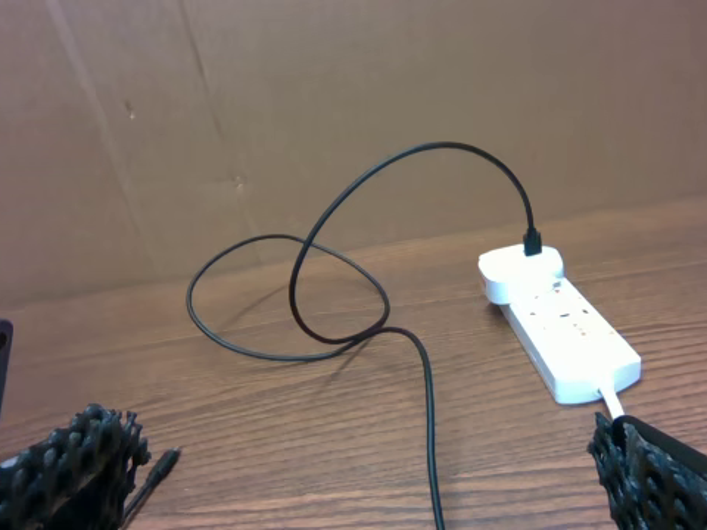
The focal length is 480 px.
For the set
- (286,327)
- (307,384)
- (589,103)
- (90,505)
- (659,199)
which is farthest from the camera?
(659,199)

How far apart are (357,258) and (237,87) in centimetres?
24.6

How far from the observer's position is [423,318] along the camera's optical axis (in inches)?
18.00

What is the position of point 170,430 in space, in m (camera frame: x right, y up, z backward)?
(-0.146, -0.132, -0.387)

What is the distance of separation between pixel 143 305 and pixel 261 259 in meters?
0.157

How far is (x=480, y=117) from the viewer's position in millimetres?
554

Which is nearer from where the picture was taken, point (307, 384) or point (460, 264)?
point (307, 384)

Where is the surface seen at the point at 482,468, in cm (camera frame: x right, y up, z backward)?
(8.1, -12.7, -29.5)

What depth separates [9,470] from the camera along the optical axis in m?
0.069

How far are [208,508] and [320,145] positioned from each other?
0.408 metres

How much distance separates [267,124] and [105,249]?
0.948 ft

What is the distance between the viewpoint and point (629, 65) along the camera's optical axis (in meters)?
0.520

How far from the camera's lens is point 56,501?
0.073 m

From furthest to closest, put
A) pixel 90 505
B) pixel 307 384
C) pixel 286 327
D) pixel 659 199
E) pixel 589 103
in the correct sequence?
pixel 659 199 > pixel 589 103 > pixel 286 327 > pixel 307 384 > pixel 90 505

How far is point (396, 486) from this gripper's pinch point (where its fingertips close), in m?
0.227

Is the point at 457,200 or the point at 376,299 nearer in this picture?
the point at 376,299

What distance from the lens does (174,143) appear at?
23.14 inches

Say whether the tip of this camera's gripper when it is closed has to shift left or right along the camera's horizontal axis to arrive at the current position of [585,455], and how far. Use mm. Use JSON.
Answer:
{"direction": "right", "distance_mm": 138}

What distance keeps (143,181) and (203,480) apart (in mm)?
411

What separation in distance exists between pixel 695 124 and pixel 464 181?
0.914 ft

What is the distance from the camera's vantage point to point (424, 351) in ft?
1.287

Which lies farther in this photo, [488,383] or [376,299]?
[376,299]

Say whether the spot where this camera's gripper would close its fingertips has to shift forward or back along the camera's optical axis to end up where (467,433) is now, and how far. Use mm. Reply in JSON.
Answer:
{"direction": "forward", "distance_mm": 226}

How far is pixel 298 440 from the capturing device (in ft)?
1.142

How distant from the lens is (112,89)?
0.563 m

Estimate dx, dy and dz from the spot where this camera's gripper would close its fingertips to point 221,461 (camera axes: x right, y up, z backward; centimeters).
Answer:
(-9.8, -10.6, -25.1)

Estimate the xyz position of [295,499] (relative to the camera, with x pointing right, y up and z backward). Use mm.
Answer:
(-36, -148, -303)
